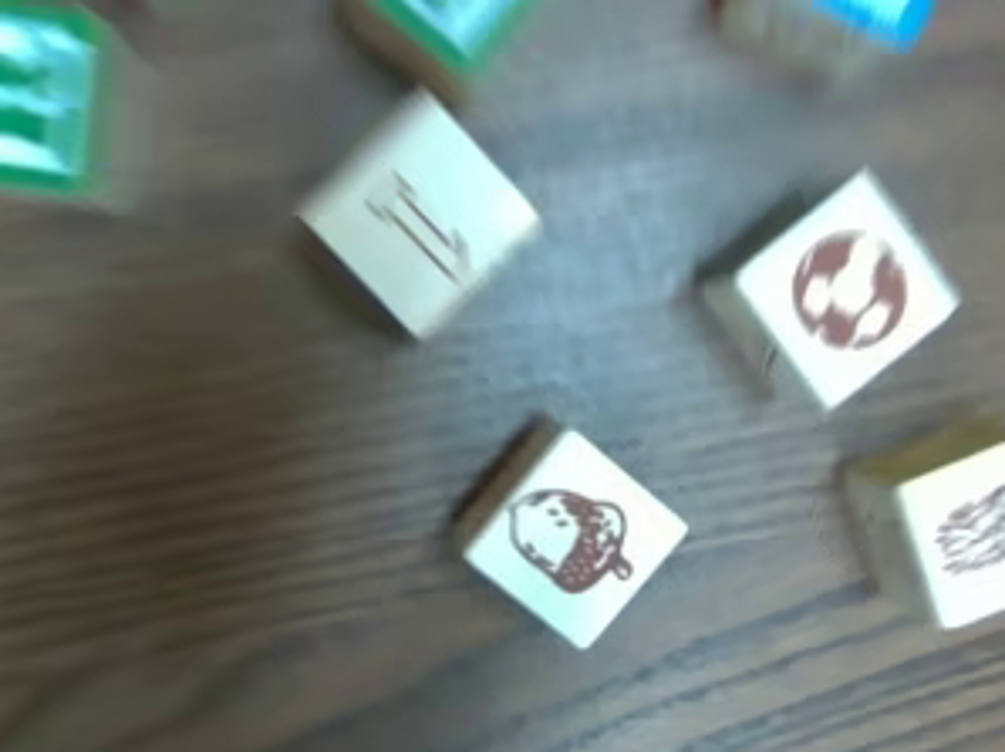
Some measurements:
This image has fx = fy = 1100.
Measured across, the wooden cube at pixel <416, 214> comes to 3.0 centimetres.
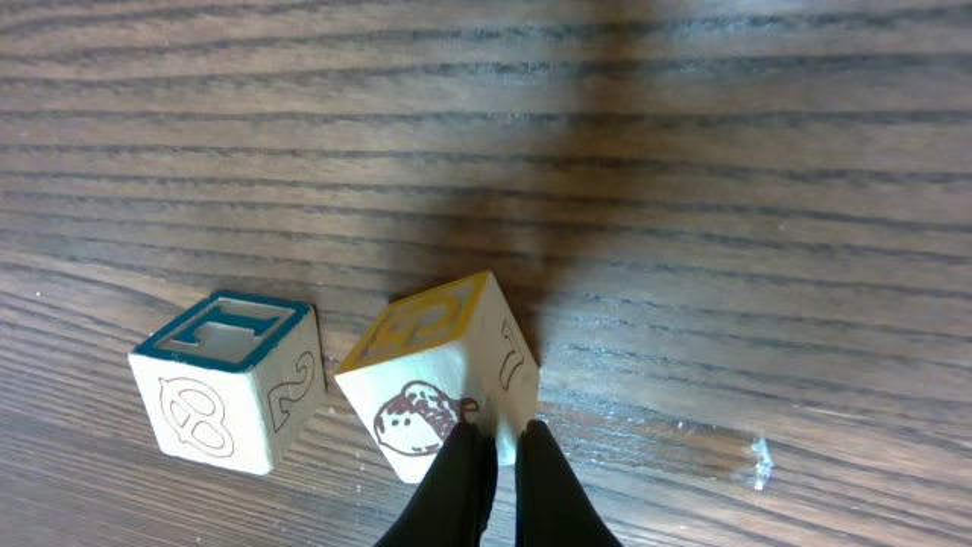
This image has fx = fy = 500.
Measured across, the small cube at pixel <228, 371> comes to 4.4 centimetres.
